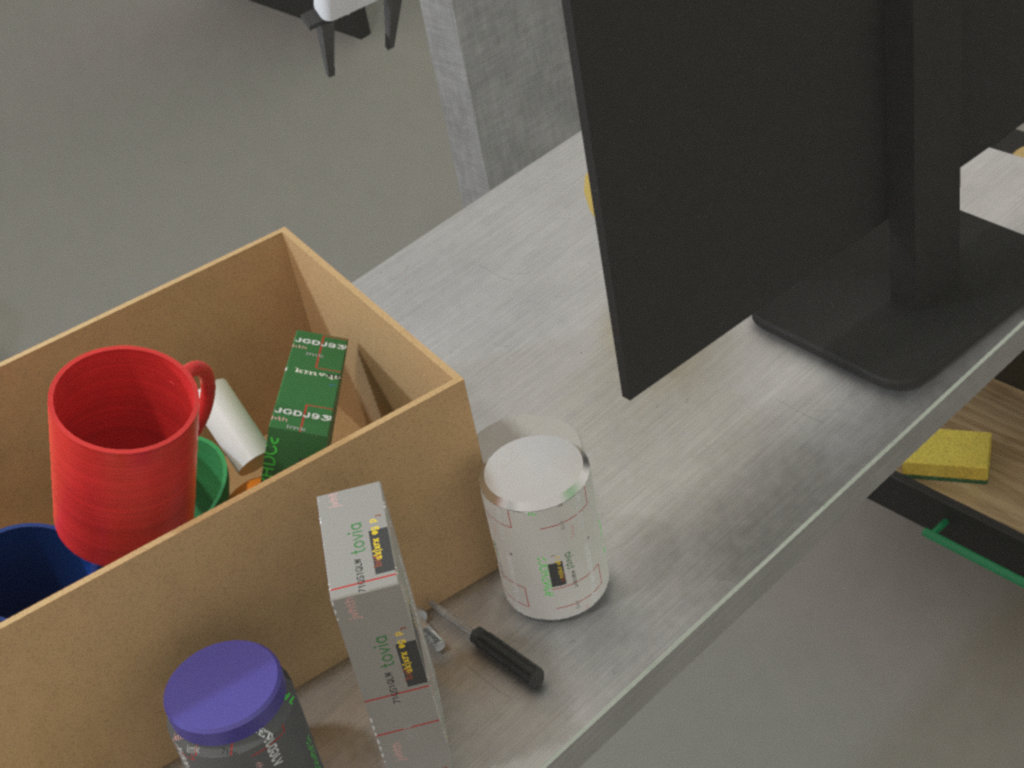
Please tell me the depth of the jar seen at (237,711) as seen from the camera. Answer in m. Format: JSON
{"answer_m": 0.948}

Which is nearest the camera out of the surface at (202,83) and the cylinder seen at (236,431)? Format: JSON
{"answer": "cylinder seen at (236,431)"}

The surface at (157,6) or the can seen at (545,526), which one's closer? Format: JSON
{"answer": "can seen at (545,526)"}

